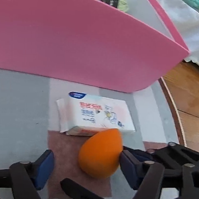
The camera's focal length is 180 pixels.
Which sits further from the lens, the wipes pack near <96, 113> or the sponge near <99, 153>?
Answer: The wipes pack, by depth.
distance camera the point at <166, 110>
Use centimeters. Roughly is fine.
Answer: That's 32 centimeters.
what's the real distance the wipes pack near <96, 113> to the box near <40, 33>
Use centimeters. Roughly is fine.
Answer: ~10 centimeters
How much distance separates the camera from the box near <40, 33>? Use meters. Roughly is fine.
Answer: Looks like 0.15 meters.
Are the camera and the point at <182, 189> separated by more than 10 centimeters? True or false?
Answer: false
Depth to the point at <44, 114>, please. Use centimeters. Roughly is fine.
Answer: Somewhere near 18 centimeters.
